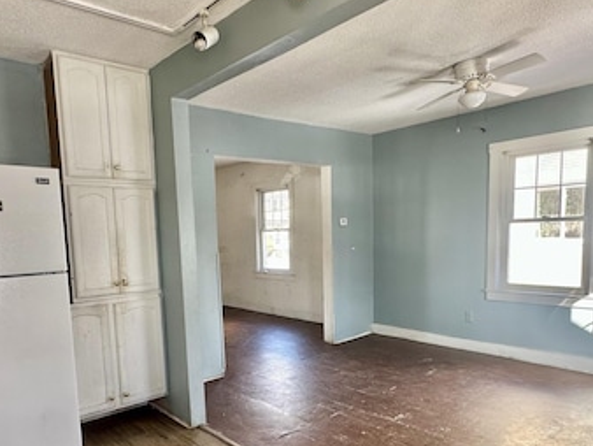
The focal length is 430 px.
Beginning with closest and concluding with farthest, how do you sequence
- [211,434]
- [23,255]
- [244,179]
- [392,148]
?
[23,255] → [211,434] → [392,148] → [244,179]

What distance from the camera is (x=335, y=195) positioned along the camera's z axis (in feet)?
17.7

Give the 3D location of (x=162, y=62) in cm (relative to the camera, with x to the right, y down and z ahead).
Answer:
(-93, -106, 311)

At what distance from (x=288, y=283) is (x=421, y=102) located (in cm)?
350

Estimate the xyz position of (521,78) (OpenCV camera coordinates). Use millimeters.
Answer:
(1897, -1174, 4065)

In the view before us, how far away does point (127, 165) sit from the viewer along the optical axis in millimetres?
3093

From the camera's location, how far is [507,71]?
3.14 metres

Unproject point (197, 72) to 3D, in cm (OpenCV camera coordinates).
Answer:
(-62, -88, 279)

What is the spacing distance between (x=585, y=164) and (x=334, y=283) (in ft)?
8.93

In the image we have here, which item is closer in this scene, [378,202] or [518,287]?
[518,287]

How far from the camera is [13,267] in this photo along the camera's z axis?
6.98ft

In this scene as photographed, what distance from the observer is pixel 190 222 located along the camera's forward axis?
3.08 m

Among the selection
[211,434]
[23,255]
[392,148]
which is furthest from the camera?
[392,148]

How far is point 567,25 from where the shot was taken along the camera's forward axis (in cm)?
298

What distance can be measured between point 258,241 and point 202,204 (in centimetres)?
327

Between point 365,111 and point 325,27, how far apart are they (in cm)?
261

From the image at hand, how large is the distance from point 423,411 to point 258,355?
217 cm

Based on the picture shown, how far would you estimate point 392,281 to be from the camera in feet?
18.4

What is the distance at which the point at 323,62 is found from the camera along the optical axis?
10.8 feet

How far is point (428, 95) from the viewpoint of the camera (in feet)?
13.8

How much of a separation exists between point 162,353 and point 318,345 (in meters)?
2.46

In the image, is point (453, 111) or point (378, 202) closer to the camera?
point (453, 111)

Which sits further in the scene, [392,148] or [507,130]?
[392,148]
